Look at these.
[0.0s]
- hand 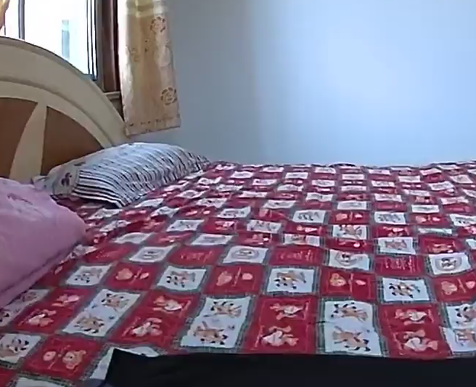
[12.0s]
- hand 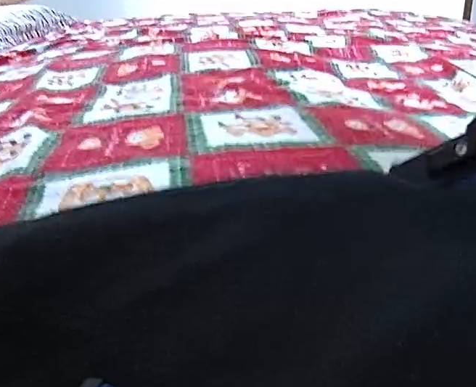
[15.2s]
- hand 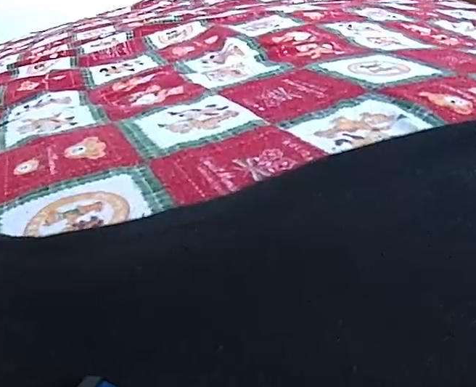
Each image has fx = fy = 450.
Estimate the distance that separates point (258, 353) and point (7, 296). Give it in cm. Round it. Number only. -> 8
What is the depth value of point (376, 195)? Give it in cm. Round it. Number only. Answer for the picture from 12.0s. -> 18
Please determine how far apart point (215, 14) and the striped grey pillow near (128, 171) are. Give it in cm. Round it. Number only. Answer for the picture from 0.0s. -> 145
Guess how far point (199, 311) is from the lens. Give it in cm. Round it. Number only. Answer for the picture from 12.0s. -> 13
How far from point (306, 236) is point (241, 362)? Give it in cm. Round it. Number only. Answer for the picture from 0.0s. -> 43
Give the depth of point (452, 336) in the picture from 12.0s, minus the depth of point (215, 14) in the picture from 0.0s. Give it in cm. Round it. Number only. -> -230
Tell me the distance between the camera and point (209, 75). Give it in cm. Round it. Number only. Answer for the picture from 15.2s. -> 40
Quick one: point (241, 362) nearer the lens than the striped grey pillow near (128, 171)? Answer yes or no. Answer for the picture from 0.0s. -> Yes.
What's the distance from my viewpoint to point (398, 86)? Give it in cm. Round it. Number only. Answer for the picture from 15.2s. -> 31
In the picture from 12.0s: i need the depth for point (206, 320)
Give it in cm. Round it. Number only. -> 13
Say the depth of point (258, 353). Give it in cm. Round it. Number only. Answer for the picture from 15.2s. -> 11
